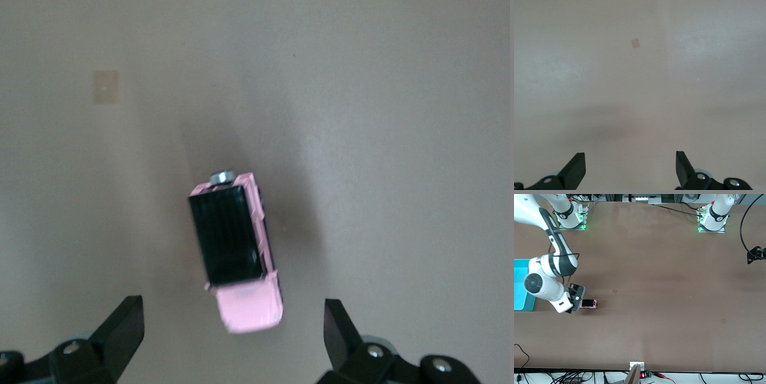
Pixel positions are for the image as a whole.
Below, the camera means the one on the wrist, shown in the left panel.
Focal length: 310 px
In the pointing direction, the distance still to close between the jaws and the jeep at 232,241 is 0.04 meters.
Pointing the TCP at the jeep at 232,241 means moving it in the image up.
